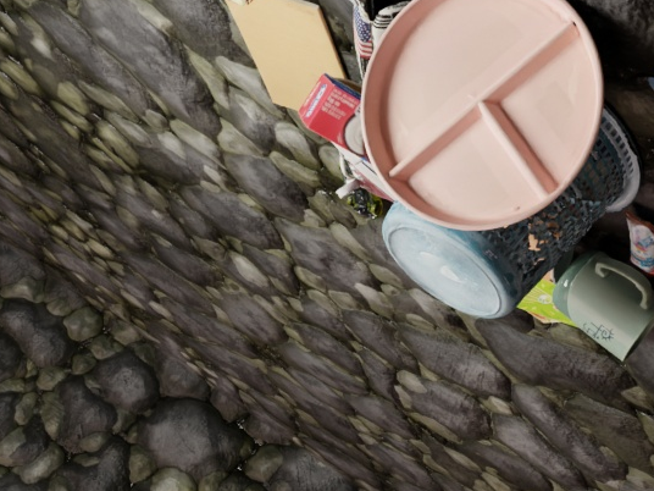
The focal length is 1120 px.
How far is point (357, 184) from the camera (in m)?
1.43
